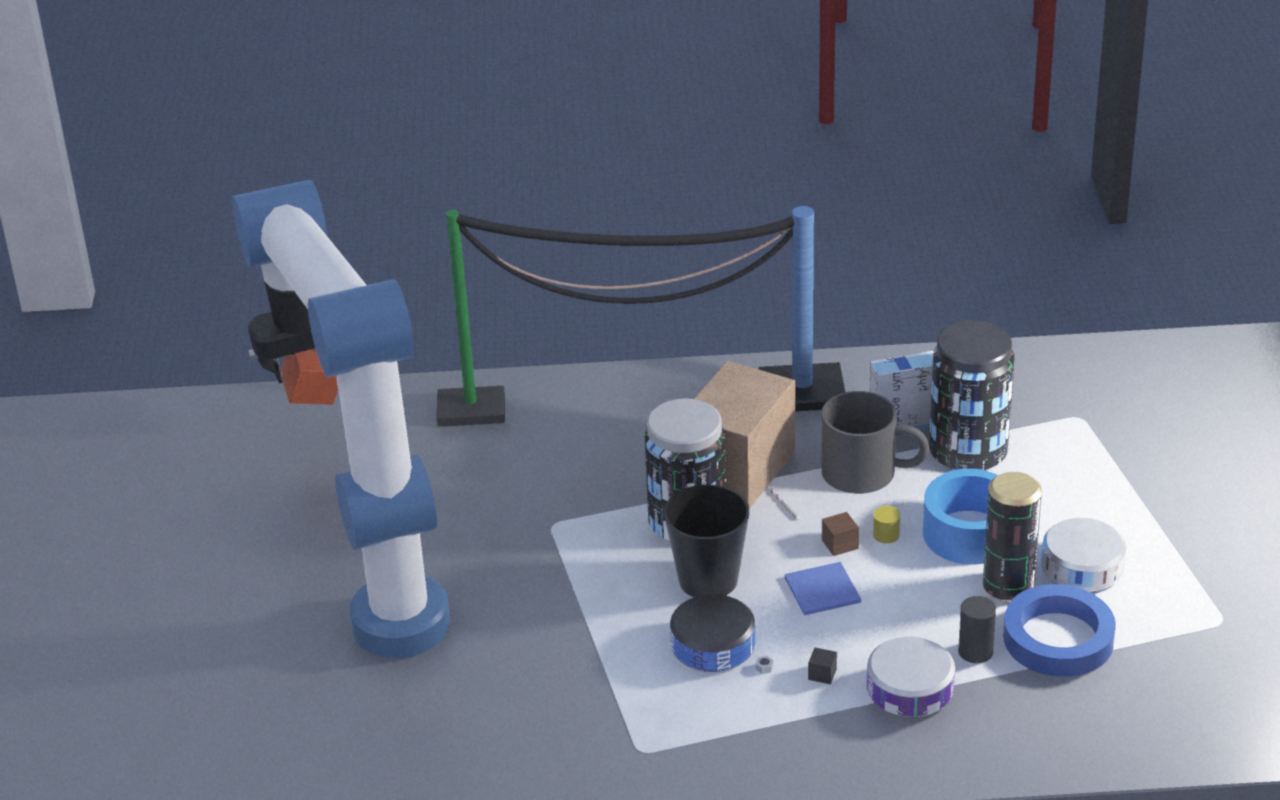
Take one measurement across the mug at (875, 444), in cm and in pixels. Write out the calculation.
Real size ≈ 10.7 cm
Edge pixels: (875, 393), (875, 491)
Size in the image = 491 − 393 = 98 px
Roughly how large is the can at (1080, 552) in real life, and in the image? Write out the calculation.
Real size ≈ 8.3 cm
Edge pixels: (1042, 545), (1124, 561)
Size in the image = √((1124 − 1042)² + (561 − 545)²) = 84 px
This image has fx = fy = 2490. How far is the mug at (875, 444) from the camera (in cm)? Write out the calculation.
Depth = focal length × real size / size in the image = 2490 × 10.7 / 98 = 271.9 cm
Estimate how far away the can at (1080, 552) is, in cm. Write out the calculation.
Depth = focal length × real size / size in the image = 2490 × 8.3 / 84 = 246.0 cm
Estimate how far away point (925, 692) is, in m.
2.382
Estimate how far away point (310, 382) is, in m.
2.711
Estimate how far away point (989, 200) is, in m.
4.249
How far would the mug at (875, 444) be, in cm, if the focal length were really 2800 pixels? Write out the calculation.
Depth = focal length × real size / size in the image = 2800 × 10.7 / 98 = 305.7 cm
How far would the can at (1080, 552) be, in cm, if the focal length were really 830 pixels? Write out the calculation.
Depth = focal length × real size / size in the image = 830 × 8.3 / 84 = 82.0 cm
